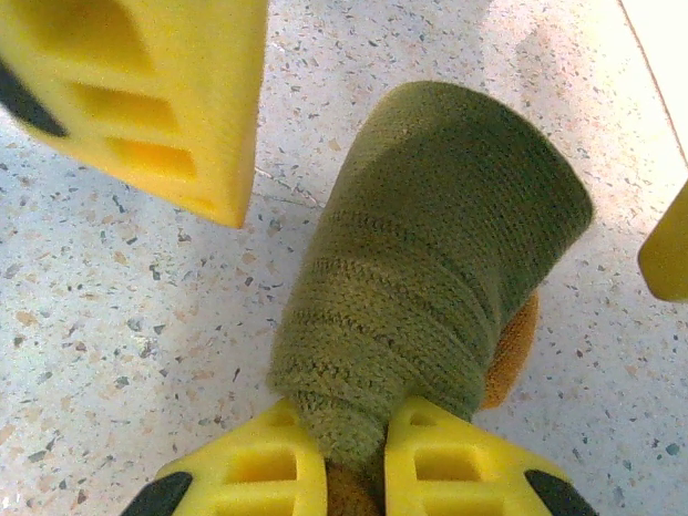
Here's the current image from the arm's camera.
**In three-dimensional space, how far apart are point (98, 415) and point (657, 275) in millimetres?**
Straight line: 138 mm.

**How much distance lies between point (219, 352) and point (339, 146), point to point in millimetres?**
The distance is about 83 mm.

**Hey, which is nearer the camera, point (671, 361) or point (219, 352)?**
The closer one is point (219, 352).

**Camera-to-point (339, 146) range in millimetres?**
I'd say 156 mm.

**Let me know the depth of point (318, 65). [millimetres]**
Roughly 170 mm.

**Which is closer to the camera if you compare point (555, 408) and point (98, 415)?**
Pretty sure it's point (98, 415).

